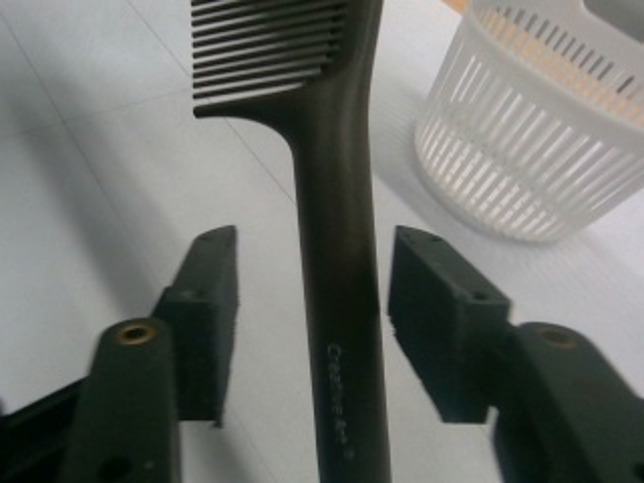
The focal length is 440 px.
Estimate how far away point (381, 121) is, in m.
0.318
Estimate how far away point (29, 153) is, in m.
0.249
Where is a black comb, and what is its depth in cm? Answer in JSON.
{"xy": [282, 51], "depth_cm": 8.7}
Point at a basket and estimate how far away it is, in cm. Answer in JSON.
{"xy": [562, 119], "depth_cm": 20.2}
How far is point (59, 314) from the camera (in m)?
0.199
